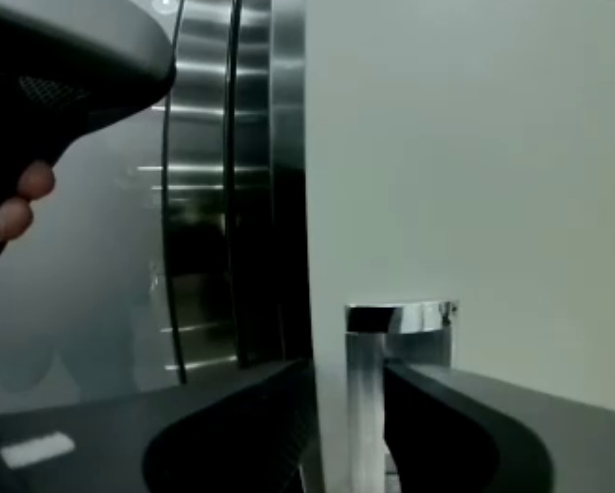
How far back from the lens is the surface at <150, 134>, in centimetres?
=> 39.6 centimetres.
Which is more close to camera, the surface at <282, 49> or the surface at <220, 4>?
=> The surface at <282, 49>.
How far does the surface at <184, 164> sit from the surface at <220, 4>, in centimetres?
=> 30.3 centimetres.
How much distance separates the camera from the surface at <199, 310>, in centimetres?
=> 43.3 centimetres.
